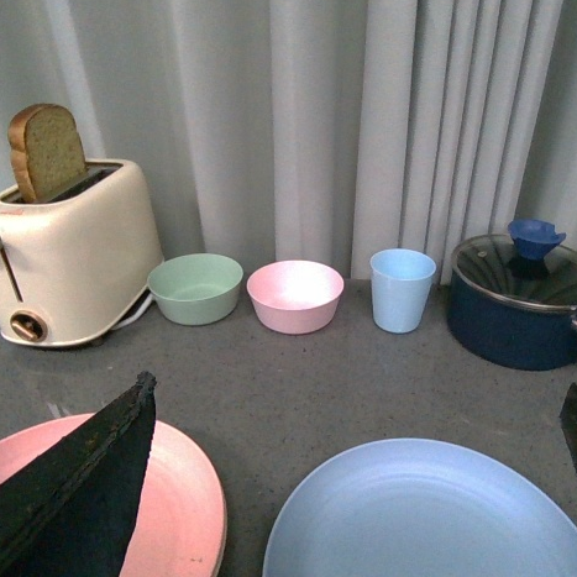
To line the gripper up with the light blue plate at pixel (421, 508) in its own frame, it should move 7.5cm right and 26.8cm down.
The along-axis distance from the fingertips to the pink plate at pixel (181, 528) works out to 14.2cm.
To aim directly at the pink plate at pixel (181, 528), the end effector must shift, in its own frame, down.
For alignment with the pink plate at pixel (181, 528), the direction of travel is left.
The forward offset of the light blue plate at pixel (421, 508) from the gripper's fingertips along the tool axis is 16.6cm.
